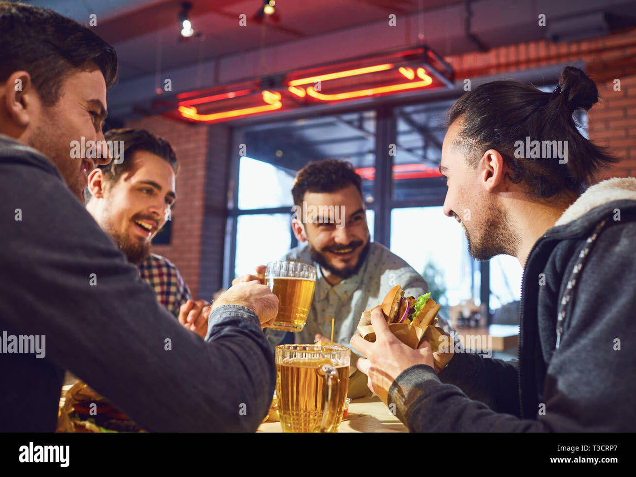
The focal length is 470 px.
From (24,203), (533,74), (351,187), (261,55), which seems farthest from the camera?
(261,55)

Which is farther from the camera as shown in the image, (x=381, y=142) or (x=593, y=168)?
(x=381, y=142)

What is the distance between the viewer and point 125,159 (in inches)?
93.9

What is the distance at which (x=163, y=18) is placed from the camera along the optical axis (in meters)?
4.63

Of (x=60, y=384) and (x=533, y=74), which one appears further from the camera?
(x=533, y=74)

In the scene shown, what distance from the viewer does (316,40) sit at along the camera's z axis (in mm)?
5039

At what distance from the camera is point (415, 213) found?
511 centimetres

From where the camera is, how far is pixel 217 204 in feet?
20.3

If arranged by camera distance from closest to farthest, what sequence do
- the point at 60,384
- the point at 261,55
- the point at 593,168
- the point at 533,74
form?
the point at 60,384, the point at 593,168, the point at 533,74, the point at 261,55

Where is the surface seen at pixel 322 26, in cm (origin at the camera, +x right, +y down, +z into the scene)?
(5, -217, 481)

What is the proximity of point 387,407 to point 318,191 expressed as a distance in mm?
1273

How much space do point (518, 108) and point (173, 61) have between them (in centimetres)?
535

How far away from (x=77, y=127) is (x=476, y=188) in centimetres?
100

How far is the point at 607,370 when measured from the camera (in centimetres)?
73

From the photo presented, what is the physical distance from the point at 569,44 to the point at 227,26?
10.7 ft

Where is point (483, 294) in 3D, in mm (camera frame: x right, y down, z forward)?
(1657, 556, 4698)

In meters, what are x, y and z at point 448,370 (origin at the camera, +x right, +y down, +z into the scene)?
(0.34, 0.34, 1.22)

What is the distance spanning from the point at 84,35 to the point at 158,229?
5.31ft

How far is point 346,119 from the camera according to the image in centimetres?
574

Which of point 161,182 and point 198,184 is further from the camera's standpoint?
point 198,184

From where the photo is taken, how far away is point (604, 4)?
382cm

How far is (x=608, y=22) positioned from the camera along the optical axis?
389 centimetres

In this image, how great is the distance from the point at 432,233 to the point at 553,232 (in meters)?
4.20
